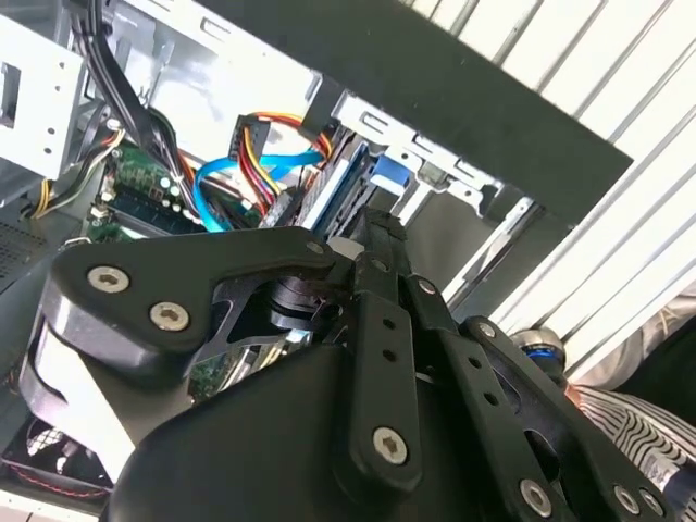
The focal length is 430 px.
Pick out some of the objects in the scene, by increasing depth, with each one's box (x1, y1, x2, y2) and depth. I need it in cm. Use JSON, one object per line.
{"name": "open metal computer case", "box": [0, 0, 696, 384], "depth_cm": 17.8}
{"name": "black cable bundle", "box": [73, 0, 198, 217], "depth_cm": 24.1}
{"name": "blue flat cable", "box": [192, 151, 323, 233], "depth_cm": 24.3}
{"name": "green circuit board", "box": [115, 147, 183, 204], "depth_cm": 35.1}
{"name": "green circuit board", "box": [84, 219, 134, 244], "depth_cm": 37.9}

